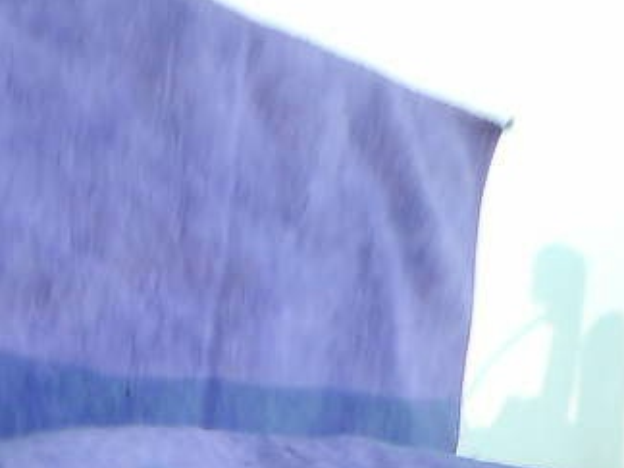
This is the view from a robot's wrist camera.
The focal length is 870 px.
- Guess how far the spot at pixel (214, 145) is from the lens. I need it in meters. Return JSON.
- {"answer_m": 0.250}
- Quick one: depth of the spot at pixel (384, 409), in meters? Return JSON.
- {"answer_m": 0.320}
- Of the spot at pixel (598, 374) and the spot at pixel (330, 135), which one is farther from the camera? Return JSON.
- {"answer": "spot at pixel (598, 374)"}
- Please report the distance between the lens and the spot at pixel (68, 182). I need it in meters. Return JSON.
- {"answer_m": 0.210}
